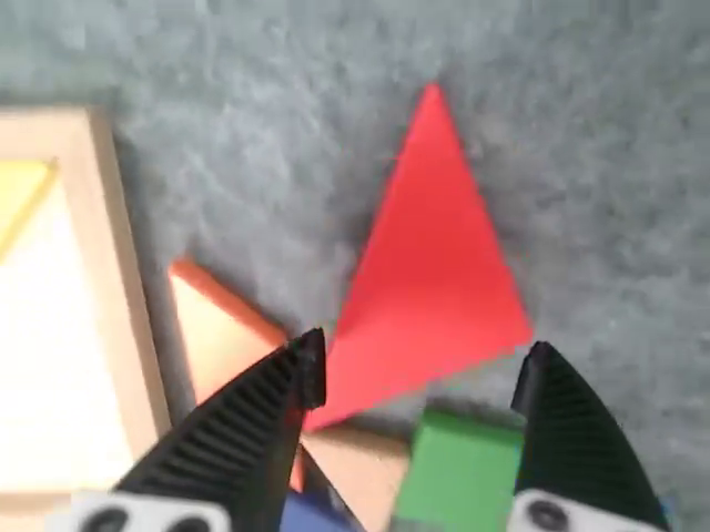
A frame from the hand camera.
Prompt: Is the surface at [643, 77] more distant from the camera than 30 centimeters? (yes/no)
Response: No.

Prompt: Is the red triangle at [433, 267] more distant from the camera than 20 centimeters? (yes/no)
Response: No.

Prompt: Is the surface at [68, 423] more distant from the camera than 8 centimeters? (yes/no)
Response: Yes.

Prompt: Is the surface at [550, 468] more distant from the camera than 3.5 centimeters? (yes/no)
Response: Yes.

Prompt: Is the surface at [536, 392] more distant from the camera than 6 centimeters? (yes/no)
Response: Yes.

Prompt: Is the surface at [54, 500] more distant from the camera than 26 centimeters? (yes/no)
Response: No.

